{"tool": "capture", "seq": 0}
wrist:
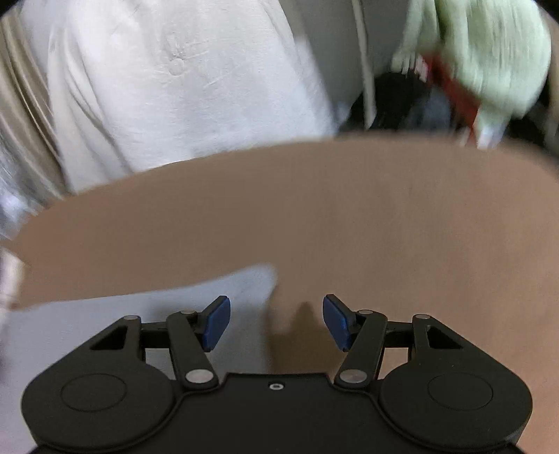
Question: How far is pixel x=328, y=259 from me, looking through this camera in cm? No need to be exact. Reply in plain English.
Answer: It's about 20 centimetres away.

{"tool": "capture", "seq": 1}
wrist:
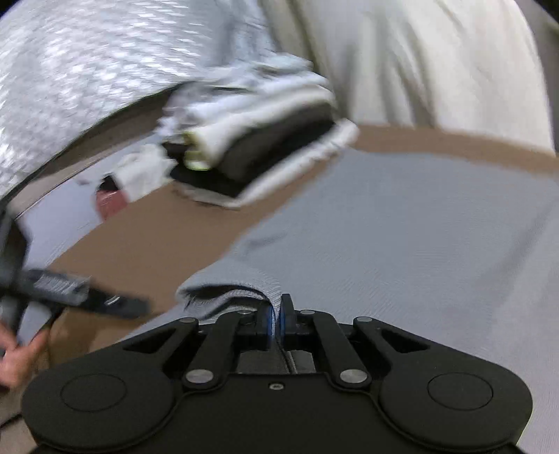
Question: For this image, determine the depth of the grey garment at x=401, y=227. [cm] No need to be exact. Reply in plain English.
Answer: That's 29 centimetres.

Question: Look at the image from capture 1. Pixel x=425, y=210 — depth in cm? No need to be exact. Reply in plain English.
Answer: The depth is 31 centimetres.

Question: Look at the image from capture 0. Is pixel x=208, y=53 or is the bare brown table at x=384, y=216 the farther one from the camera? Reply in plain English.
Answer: That would be pixel x=208, y=53.

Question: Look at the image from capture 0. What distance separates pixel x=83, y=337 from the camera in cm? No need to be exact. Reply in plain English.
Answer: It's about 19 centimetres away.

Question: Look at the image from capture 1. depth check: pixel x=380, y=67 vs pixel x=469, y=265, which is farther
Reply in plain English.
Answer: My answer is pixel x=380, y=67.

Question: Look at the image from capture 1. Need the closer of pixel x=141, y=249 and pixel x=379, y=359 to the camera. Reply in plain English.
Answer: Pixel x=379, y=359 is the nearer one.

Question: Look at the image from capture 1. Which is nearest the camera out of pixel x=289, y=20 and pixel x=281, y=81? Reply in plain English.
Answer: Pixel x=281, y=81 is closer.

